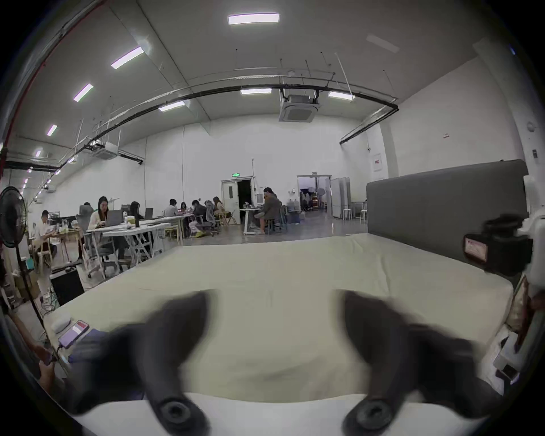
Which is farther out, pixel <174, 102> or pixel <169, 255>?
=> pixel <174, 102>
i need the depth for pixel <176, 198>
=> 6.92 m
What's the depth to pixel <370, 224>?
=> 1.39 m
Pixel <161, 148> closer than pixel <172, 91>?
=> nope
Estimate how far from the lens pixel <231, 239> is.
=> 4.29 m
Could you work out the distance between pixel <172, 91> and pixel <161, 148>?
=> 4.94 m
